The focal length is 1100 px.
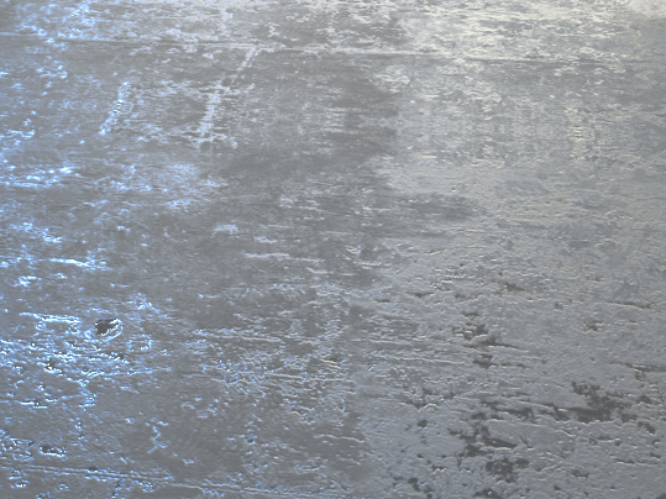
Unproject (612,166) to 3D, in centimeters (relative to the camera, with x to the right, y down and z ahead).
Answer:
(67, -20, 271)

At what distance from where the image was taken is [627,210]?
8.46 ft

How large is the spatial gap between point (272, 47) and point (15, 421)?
1492 mm

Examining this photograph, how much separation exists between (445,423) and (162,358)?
57 centimetres

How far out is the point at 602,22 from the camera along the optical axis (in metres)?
3.27

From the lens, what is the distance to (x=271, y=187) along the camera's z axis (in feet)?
8.64

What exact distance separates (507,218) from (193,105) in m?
0.91

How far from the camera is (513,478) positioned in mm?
1983

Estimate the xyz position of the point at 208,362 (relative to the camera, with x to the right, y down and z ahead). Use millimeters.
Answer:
(-249, 224, 2181)

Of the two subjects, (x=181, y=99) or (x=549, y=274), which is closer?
(x=549, y=274)

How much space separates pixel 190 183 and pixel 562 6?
4.54ft

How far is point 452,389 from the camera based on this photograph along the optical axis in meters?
2.14

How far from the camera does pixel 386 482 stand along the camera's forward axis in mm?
1968

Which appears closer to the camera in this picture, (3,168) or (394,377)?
(394,377)

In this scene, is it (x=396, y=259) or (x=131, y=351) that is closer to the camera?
(x=131, y=351)

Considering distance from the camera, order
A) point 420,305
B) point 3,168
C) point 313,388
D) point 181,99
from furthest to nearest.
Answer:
point 181,99 → point 3,168 → point 420,305 → point 313,388

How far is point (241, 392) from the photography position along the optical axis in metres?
2.12

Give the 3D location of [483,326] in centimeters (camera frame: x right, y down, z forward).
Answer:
(30, 16, 228)

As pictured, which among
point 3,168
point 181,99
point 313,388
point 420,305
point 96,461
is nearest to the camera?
point 96,461

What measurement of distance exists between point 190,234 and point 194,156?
311mm

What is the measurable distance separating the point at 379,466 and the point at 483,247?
66 centimetres

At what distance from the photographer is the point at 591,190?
263cm

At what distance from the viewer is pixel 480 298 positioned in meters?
2.34
